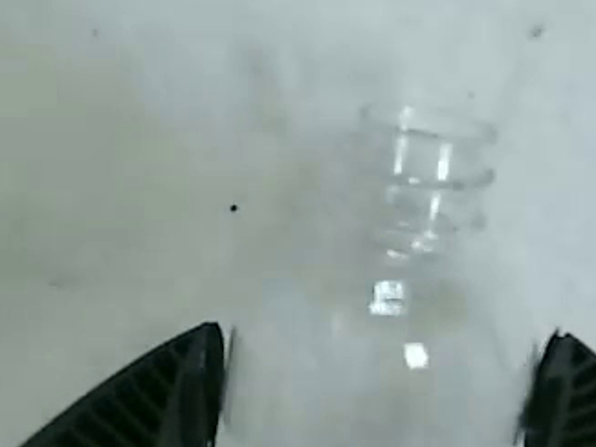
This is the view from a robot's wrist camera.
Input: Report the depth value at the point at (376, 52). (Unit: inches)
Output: Looks like 4.8 inches.
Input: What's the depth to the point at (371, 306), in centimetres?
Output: About 12.9 centimetres.
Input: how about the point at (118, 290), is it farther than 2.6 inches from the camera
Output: yes
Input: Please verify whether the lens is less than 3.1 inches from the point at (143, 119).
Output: no
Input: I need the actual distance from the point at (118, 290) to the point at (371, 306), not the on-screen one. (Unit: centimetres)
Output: approx 4.2 centimetres
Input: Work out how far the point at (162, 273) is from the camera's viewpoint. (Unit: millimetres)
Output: Close to 134 millimetres.
